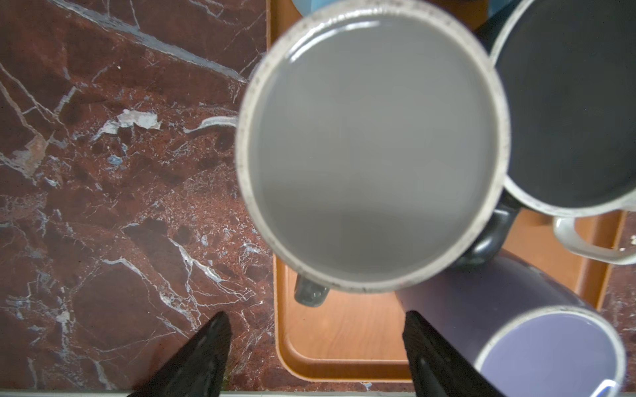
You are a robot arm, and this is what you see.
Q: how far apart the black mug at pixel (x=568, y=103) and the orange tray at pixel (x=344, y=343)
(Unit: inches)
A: Measured in 3D, the distance from the black mug at pixel (x=568, y=103) to the orange tray at pixel (x=344, y=343) is 8.2 inches.
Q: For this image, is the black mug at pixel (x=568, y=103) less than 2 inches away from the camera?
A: No.
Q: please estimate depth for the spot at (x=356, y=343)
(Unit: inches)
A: From the look of it, the spot at (x=356, y=343) is 8.0 inches from the camera.
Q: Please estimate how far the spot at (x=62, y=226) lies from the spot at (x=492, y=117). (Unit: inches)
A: Between the spot at (x=62, y=226) and the spot at (x=492, y=117), the distance is 11.6 inches.
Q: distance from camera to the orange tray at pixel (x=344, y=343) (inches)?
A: The estimated depth of the orange tray at pixel (x=344, y=343) from the camera is 8.0 inches.
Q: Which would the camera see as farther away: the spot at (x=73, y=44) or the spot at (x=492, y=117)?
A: In this photo, of the spot at (x=73, y=44) and the spot at (x=492, y=117), the more distant one is the spot at (x=73, y=44).
